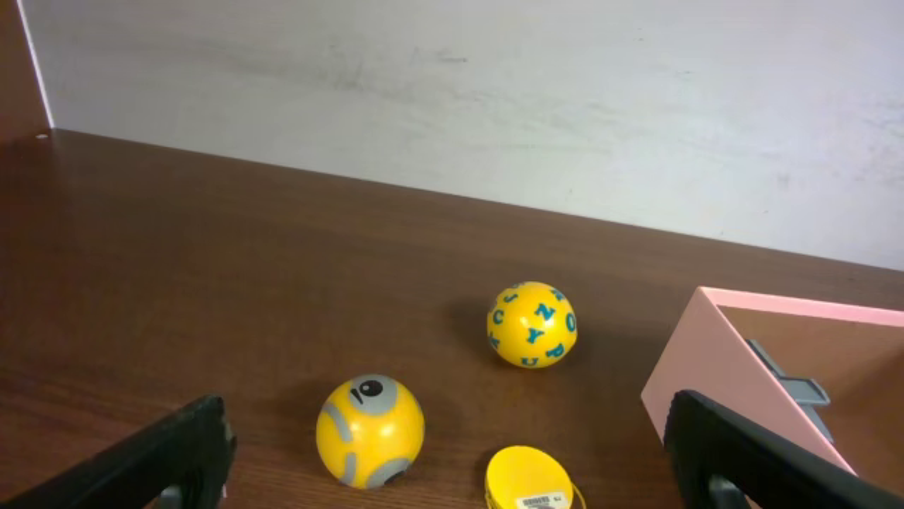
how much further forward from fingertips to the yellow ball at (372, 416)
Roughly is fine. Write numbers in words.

ten centimetres

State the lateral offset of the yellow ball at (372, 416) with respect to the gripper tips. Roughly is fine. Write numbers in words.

left four centimetres

